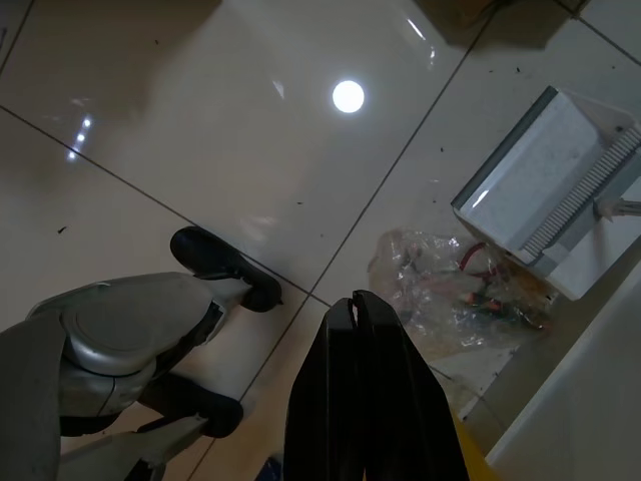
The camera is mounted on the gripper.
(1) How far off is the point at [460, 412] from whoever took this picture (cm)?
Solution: 69.5
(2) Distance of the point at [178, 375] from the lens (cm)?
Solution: 67.7
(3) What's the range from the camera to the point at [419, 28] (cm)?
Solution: 60.1
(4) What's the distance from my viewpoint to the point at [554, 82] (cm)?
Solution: 61.0
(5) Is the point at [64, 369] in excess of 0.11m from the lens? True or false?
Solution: true
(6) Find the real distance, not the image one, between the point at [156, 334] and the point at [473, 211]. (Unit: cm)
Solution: 49.4
